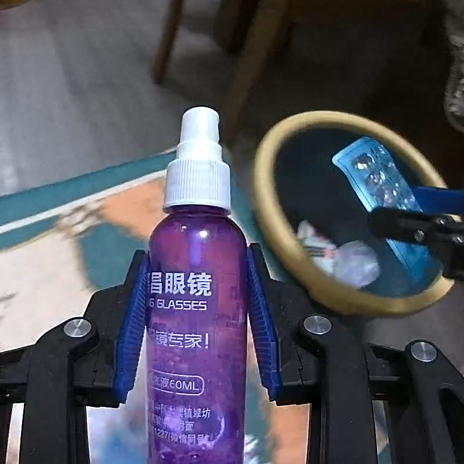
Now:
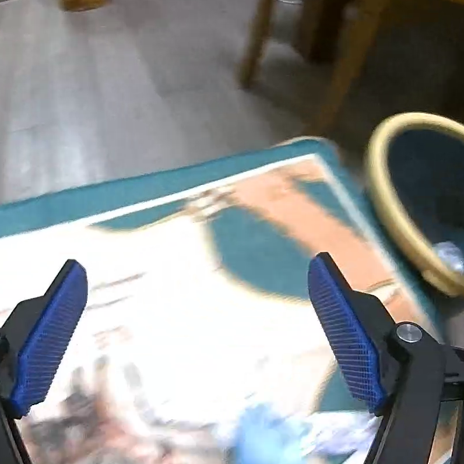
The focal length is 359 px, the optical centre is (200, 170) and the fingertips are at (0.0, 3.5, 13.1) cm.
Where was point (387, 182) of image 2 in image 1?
[271, 191]
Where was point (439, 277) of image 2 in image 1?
[327, 296]
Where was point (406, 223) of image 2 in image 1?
[289, 237]
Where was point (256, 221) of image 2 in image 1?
[126, 237]
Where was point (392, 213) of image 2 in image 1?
[274, 226]
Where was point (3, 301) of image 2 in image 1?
out of view
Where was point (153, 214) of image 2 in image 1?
[26, 232]
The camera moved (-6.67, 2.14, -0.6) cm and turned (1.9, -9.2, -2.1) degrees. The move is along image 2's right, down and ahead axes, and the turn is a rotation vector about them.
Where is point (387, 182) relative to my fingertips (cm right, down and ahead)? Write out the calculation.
Match in image 1: (271, 191)
Lens distortion: too large to triangulate
Depth by eye ≈ 31.4 cm
Right of the camera ≈ 18.1 cm
Down from the camera ≈ 1.1 cm
Offset = (right, down, depth) − fingertips = (18.1, 1.1, 31.4) − (0.0, 3.5, 13.1) = (18.1, -2.4, 18.3) cm
Between the fingers? no
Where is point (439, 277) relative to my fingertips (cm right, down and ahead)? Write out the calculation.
Match in image 1: (327, 296)
Lens distortion: too large to triangulate
Depth by eye ≈ 25.2 cm
Right of the camera ≈ 20.9 cm
Down from the camera ≈ 9.4 cm
Offset = (right, down, depth) − fingertips = (20.9, 9.4, 25.2) − (0.0, 3.5, 13.1) = (20.9, 5.9, 12.1) cm
Between the fingers? no
